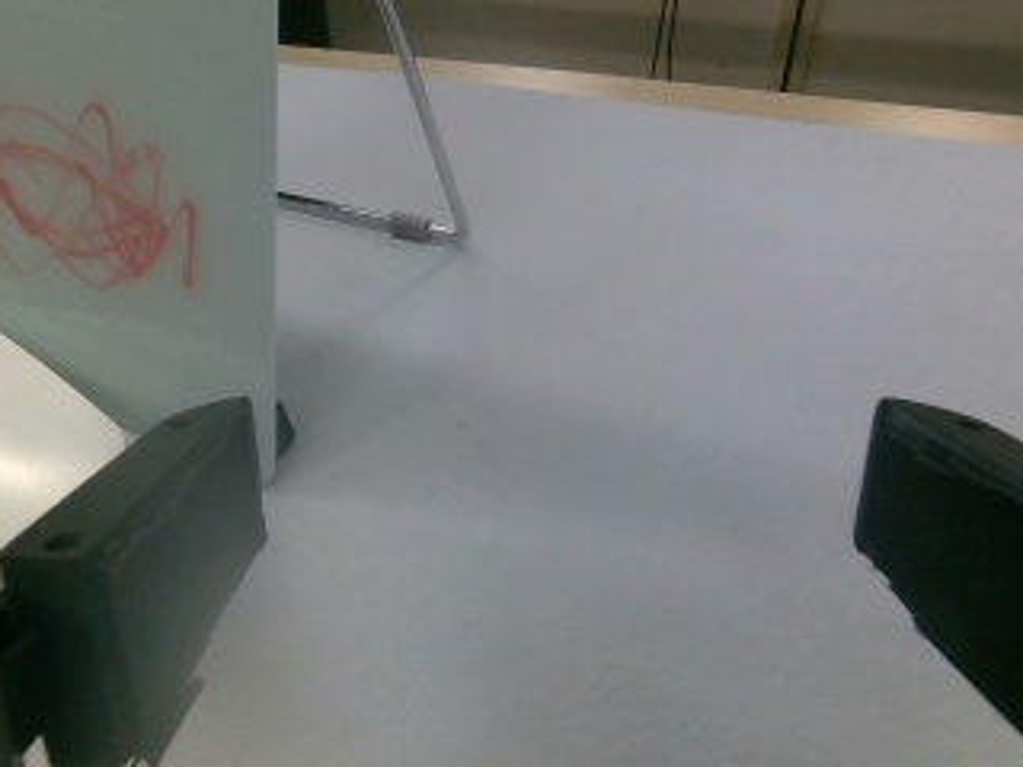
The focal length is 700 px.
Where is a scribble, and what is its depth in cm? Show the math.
Pixel: (39, 183)
Edges: (43, 113), (43, 266)
Size in pixels = 266 - 113 = 153 px
Real size ≈ 4.7 cm
Depth = focal length · real size / size in pixels = 700 · 4.7 / 153 = 21.5 cm
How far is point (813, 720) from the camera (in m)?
0.142
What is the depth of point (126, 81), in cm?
17.8
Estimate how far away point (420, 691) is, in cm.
15.2
